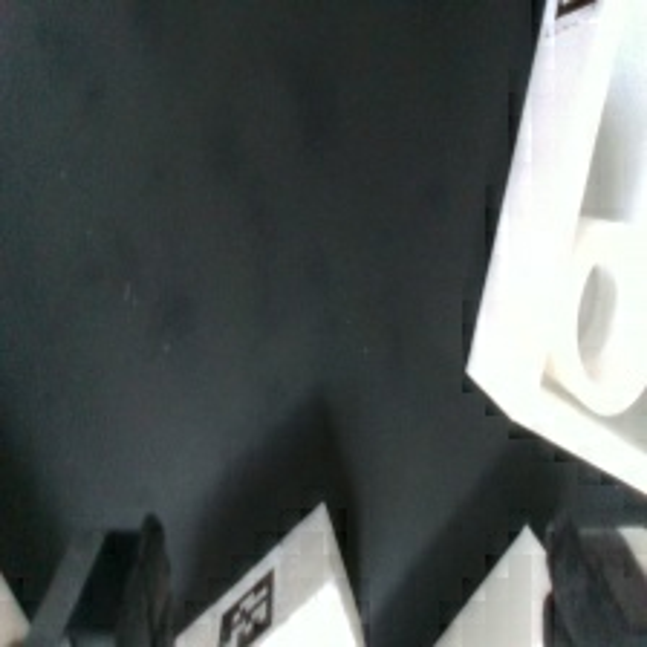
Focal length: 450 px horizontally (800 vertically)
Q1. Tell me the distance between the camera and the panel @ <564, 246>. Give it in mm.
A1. 132

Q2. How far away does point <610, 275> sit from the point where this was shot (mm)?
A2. 151

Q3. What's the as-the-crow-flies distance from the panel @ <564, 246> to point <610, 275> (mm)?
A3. 31

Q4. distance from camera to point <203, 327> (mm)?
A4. 151

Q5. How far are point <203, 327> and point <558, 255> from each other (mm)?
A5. 110

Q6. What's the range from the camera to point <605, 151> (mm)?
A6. 160

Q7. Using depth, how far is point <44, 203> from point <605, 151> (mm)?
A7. 186

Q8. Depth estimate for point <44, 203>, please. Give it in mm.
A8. 141

